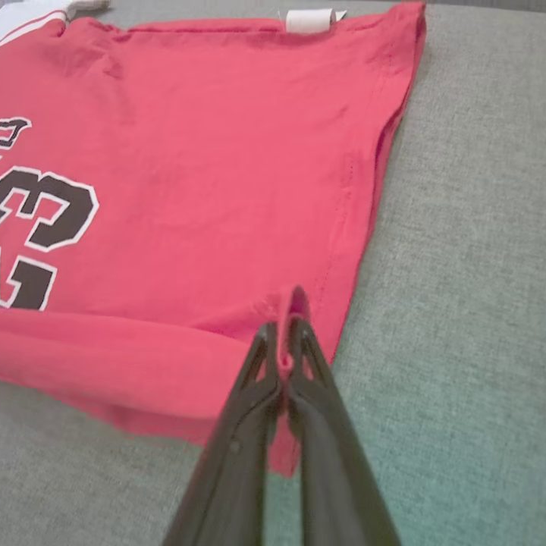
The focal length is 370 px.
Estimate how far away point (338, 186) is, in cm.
17.2
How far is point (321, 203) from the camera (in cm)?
17.0
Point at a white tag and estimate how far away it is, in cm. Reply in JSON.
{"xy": [308, 21], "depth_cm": 20.8}
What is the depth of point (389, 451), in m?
0.133
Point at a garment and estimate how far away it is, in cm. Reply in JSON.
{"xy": [95, 186], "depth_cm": 19.8}
